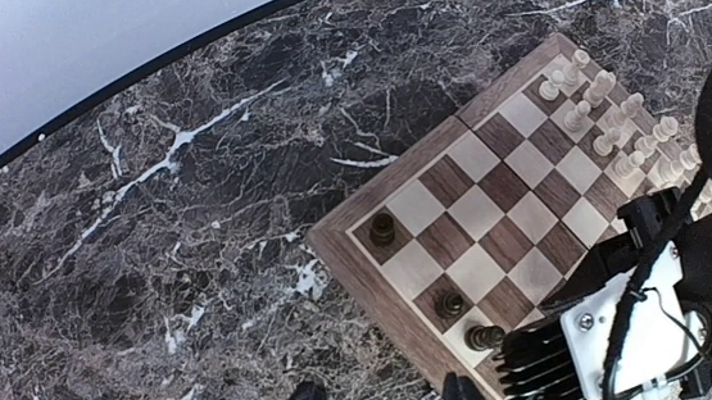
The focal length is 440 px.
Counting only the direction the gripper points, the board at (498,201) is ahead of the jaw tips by 21 cm.
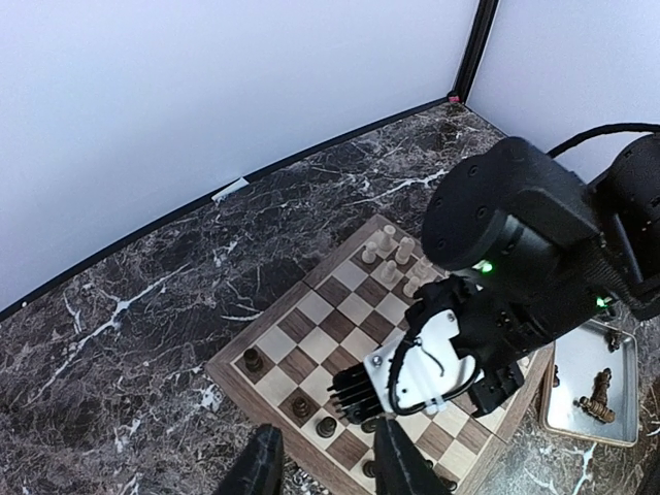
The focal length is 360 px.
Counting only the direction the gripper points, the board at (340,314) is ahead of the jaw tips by 25 cm.
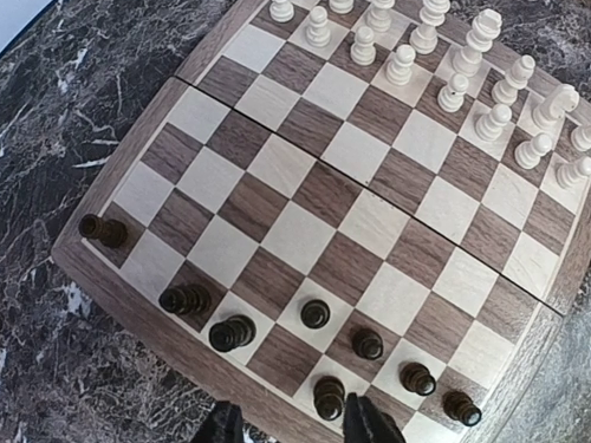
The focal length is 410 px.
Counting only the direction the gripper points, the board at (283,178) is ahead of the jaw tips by 15 cm.
